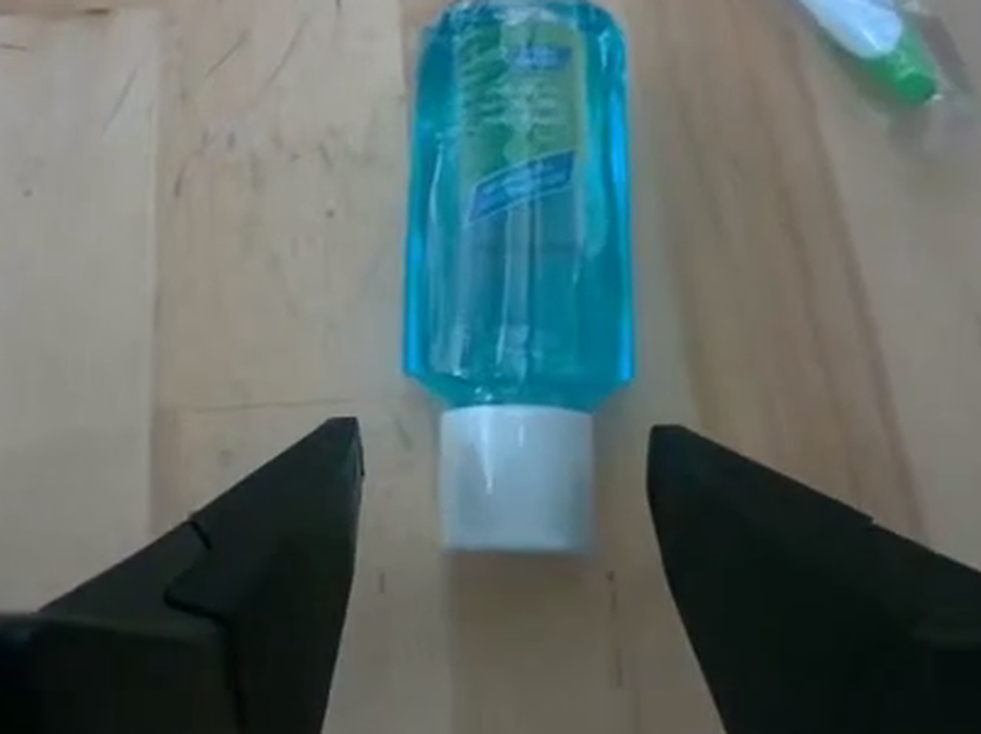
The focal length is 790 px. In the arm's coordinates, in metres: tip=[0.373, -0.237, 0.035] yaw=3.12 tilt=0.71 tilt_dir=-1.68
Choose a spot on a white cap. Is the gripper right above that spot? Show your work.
White cap: pixel (516, 474)
Going straight down, the gripper lands at: (501, 461)
Error right in the picture ≈ 0.002 m
Error up in the picture ≈ -0.002 m
Picture right, in the arm's axes = (cos(yaw), sin(yaw)) = (cos(3.12), sin(3.12)) = (-1.000, 0.022)
Picture up, in the arm's axes = (-sin(yaw), cos(yaw)) = (-0.022, -1.000)
Move = error right × picture right + error up × picture up = 0.002 × (-1.000, 0.022) + (-0.002) × (-0.022, -1.000) = (-0.002, 0.002) m
Goal = tip + move = (0.373, -0.237) + (-0.002, 0.002) = (0.371, -0.235) m
Length of the move = √((-0.002)² + 0.002²) = 0.003 m
Lined up (within 0.02 m)? 0.003 < 0.02, so yes
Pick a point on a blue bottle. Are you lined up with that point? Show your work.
Blue bottle: pixel (516, 213)
Going straight down, the gripper lands at: (501, 461)
Error right in the picture ≈ 0.002 m
Error up in the picture ≈ 0.036 m
Picture right, in the arm's axes = (cos(yaw), sin(yaw)) = (cos(3.12), sin(3.12)) = (-1.000, 0.022)
Picture up, in the arm's axes = (-sin(yaw), cos(yaw)) = (-0.022, -1.000)
Move = error right × picture right + error up × picture up = 0.002 × (-1.000, 0.022) + 0.036 × (-0.022, -1.000) = (-0.003, -0.036) m
Goal = tip + move = (0.373, -0.237) + (-0.003, -0.036) = (0.370, -0.273) m
Length of the move = √((-0.003)² + (-0.036)²) = 0.036 m
Lined up (within 0.02 m)? 0.036 ≥ 0.02, so no
